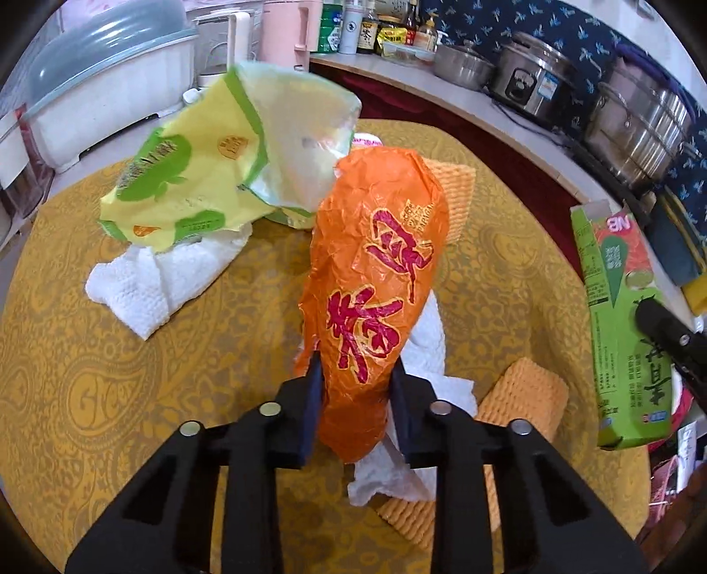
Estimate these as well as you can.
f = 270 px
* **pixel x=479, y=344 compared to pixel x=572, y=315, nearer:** pixel x=479, y=344
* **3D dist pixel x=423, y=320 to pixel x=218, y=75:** 0.645 meters
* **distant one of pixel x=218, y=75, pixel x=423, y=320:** pixel x=218, y=75
